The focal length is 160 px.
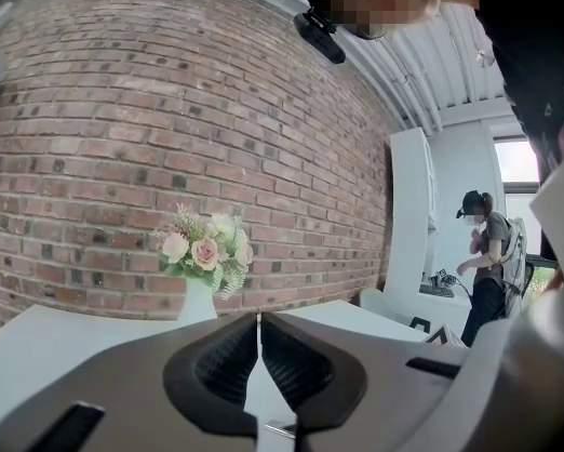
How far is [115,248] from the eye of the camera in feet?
0.987

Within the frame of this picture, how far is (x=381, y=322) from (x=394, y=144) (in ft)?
4.341

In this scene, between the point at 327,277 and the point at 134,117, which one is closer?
the point at 134,117

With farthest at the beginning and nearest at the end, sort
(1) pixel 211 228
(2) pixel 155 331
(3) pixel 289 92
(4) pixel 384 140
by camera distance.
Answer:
(4) pixel 384 140
(3) pixel 289 92
(2) pixel 155 331
(1) pixel 211 228

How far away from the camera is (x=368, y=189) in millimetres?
1041

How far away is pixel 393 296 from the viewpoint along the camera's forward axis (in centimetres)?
104.6

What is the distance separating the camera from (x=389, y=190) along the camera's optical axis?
1.279m

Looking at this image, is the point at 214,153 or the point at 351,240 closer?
the point at 214,153

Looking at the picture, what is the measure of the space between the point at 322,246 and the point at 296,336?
716mm

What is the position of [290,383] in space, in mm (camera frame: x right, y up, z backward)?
(7, -81, -65)

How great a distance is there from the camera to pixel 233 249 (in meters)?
0.257

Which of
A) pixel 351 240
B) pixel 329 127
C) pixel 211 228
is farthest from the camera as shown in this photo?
pixel 351 240

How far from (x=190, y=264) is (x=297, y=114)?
758mm

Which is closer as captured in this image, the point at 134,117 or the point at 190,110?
the point at 134,117

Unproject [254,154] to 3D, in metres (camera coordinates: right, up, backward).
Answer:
(-0.092, 0.254, -0.545)

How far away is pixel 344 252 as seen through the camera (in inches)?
34.14

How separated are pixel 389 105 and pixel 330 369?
2.441 metres

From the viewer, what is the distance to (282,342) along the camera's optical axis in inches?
2.92

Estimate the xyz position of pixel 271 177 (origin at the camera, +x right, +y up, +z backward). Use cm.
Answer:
(-3.5, 17.7, -58.9)

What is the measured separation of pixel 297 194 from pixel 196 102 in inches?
19.56

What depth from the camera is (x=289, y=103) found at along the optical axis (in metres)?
0.643

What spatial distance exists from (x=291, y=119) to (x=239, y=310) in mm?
793

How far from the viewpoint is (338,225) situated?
0.832 metres
